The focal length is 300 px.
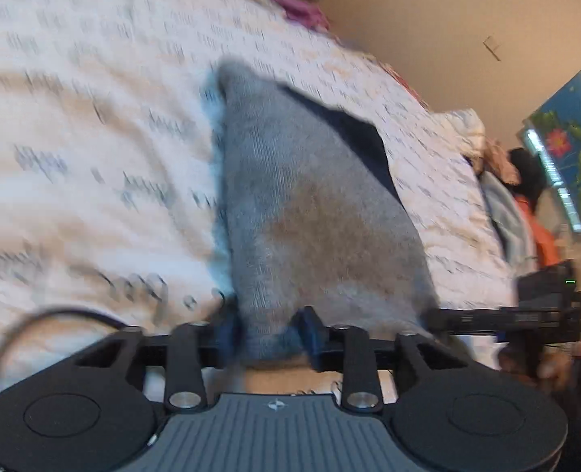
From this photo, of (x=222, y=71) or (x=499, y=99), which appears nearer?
(x=222, y=71)

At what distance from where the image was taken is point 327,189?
185mm

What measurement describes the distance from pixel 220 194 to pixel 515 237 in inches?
35.18

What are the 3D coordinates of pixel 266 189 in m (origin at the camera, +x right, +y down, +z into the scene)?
(-0.013, -0.026, 0.168)

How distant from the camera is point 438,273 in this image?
338 mm

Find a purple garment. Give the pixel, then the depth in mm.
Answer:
(299,6), 795 mm

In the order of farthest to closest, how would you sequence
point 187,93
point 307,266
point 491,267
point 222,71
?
1. point 491,267
2. point 222,71
3. point 187,93
4. point 307,266

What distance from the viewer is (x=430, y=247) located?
357mm

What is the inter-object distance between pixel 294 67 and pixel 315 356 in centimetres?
43.2

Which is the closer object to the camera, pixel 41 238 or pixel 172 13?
pixel 41 238

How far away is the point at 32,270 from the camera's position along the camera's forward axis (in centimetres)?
9.7

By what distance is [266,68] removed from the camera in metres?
0.35

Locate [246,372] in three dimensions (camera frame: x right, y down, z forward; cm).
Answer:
(-2.0, 6.4, 13.1)

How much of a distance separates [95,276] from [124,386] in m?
0.07

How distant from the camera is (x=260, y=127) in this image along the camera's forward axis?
0.20m

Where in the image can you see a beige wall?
(440, 30)

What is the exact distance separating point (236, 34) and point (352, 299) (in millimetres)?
392

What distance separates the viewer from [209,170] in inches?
7.65

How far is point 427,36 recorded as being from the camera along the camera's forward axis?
61.76 inches
